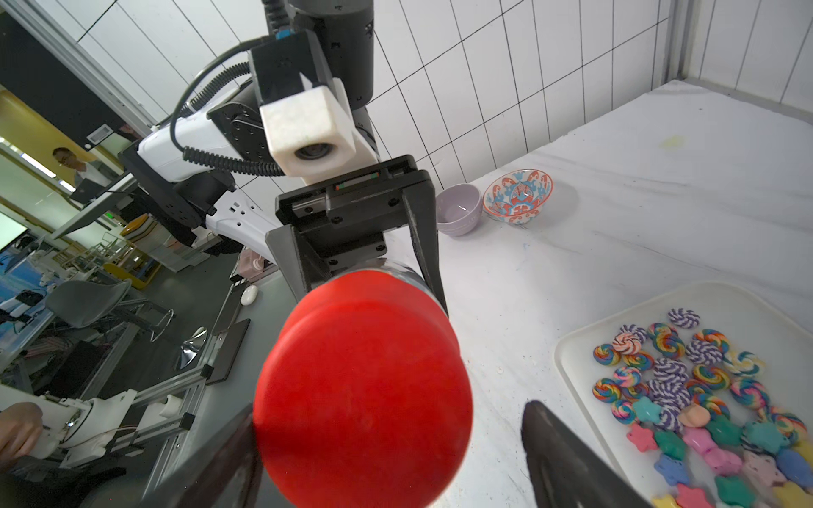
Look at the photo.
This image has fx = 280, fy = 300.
Input: you're the gripper. is the lid at pixel <364, 386> less than 7 centimetres from your fingertips?
Output: Yes.
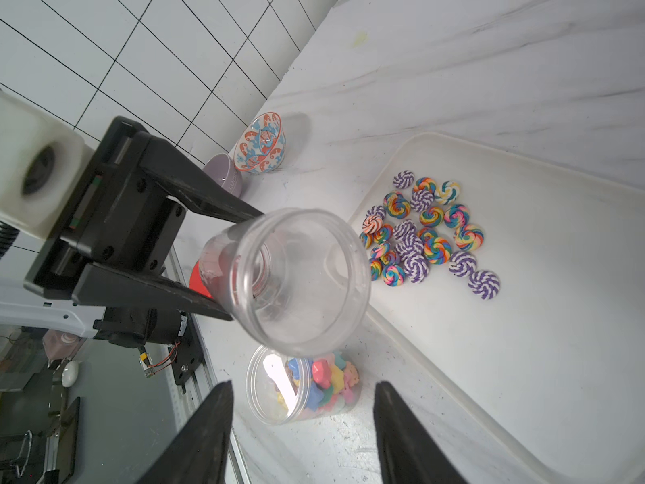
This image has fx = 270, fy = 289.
Input: you're the gripper. is the white tray at pixel <553, 335> less than 17 centimetres from your fingertips?
Output: No.
